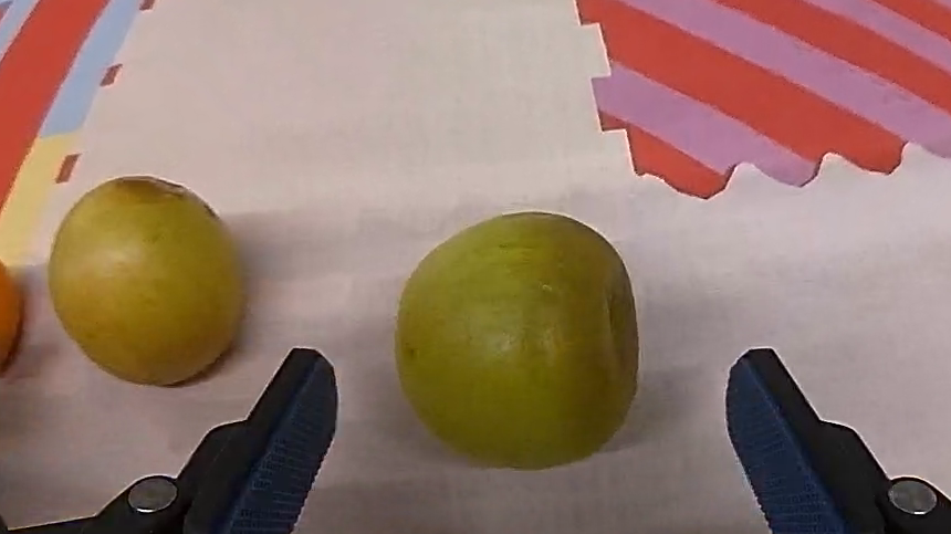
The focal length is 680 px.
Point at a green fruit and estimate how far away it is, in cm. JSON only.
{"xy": [518, 339], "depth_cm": 10.7}
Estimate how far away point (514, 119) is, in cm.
20.0
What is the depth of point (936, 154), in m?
0.181
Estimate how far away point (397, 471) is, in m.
0.136
